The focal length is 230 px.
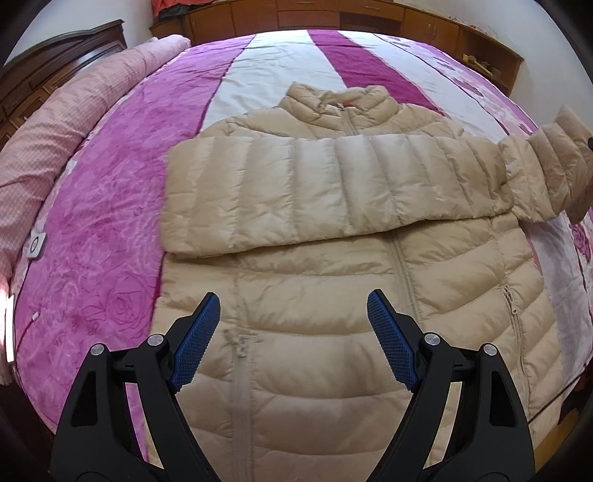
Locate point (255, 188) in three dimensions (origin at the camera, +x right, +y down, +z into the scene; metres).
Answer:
(-0.035, -0.045, 0.208)

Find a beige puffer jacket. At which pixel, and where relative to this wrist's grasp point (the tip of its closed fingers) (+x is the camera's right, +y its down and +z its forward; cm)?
(333, 281), offset (3.1, 0.0, 4.1)

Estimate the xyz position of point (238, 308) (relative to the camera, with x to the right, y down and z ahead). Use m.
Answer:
(-0.043, 0.056, 0.166)

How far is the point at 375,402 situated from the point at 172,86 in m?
0.791

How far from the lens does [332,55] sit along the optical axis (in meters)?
0.518

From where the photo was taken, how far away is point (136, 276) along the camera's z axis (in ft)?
0.665

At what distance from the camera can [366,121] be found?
0.283 m

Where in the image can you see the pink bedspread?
(92,241)

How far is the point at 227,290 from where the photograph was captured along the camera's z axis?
0.174m

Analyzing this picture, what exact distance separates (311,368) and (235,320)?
6.8 cm

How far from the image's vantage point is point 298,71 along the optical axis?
1.431 feet

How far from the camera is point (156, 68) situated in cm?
70.6

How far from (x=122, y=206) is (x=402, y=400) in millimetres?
392

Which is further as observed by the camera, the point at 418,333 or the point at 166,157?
the point at 166,157

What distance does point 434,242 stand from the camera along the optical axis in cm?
18.1

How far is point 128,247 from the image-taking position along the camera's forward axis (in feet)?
0.735

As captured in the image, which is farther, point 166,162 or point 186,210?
point 166,162

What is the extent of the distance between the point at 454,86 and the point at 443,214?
0.586m

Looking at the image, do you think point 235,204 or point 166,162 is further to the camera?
point 166,162
